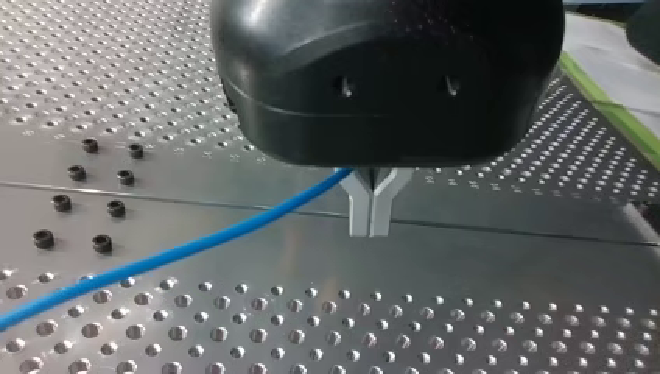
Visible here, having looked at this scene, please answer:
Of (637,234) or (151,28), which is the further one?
(151,28)

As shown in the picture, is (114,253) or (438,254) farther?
(438,254)

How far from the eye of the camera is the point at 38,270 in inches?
9.76

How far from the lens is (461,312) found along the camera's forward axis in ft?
0.950

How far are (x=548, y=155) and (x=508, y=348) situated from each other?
0.257 m

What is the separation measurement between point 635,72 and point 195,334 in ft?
2.765

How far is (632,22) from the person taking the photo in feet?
3.181

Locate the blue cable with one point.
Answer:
(193, 248)

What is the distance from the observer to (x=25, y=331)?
0.222 meters

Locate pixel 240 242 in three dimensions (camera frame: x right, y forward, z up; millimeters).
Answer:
(-59, 294, -25)

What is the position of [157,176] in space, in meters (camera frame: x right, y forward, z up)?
(-0.120, 0.322, 0.017)

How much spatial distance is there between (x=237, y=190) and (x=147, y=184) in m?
0.059

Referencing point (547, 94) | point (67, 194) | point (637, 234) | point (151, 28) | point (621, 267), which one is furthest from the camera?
point (547, 94)

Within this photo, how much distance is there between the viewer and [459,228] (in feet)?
1.157

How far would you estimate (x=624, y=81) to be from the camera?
28.30 inches

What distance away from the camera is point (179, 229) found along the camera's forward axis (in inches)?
11.43

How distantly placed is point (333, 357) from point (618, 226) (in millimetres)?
289

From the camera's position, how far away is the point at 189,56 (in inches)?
18.29
